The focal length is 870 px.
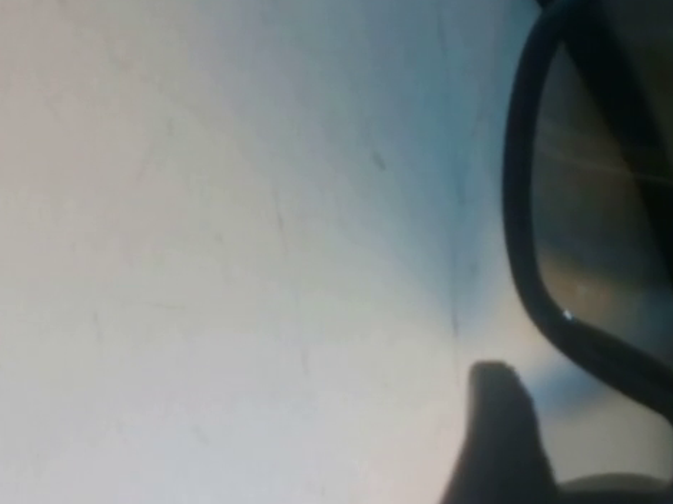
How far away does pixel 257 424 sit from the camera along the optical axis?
15.1 centimetres

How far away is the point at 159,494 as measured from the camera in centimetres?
15.2

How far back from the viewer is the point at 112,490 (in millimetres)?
152

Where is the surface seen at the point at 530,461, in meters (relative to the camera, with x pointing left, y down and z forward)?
(-0.020, 0.021, 0.087)

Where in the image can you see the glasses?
[657, 196]

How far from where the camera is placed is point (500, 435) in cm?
9.2

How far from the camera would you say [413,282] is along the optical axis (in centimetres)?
14.0

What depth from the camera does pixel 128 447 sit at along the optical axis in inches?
5.91

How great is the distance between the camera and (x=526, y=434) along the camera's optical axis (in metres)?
0.094

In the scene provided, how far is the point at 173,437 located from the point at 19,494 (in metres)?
0.029

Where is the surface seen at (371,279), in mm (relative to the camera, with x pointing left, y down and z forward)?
(-6, 5, 141)

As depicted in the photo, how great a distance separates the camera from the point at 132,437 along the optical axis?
0.150m
